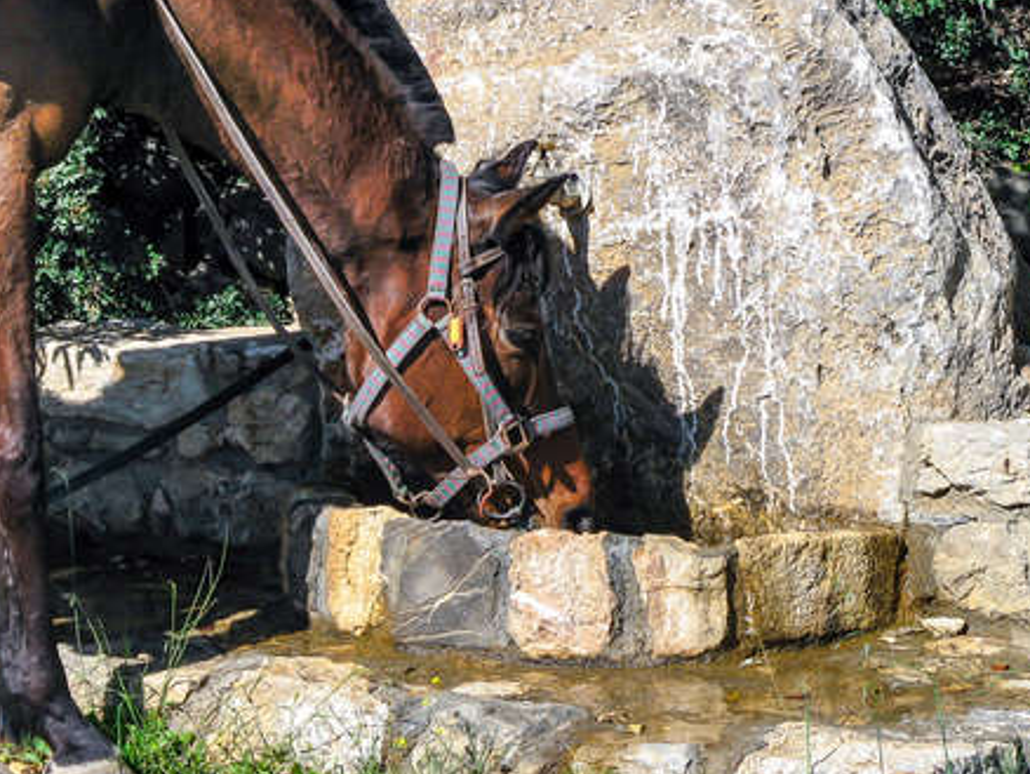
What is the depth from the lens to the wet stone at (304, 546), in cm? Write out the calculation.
Edges: (341, 494), (297, 611)
Physical size across the line of sight ≈ 34.1 cm
Apparent size = √((341 − 297)² + (611 − 494)²) = 125 px
Focal length ≈ 1580 px
Depth = focal length × physical size ÷ apparent size = 1580 × 34.1 ÷ 125 = 431.0 cm
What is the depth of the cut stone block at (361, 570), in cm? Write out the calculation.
Edges: (362, 507), (360, 634)
Physical size across the line of sight ≈ 33.2 cm
Apparent size = √((362 − 360)² + (634 − 507)²) = 127 px
Depth = focal length × physical size ÷ apparent size = 1580 × 33.2 ÷ 127 = 413.0 cm
